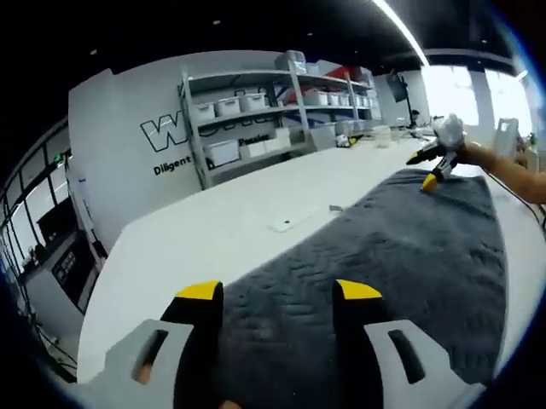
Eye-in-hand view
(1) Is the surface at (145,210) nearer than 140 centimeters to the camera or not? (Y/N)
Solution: N
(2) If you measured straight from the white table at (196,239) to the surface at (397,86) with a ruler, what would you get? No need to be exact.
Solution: 245 centimeters
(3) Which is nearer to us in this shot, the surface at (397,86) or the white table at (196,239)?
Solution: The white table at (196,239)
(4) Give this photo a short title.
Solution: Grippers over a grey cloth
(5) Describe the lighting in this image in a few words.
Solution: Bright windows and ceiling light, dark ceiling
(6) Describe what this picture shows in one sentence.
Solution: A gripper with yellow-tipped fingers is over a dark grey cloth spread on a white table, with another yellow-tipped gripper at the far end of the cloth and shelves of bins along the wall behind.
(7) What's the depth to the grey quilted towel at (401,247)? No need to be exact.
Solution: 20 centimeters
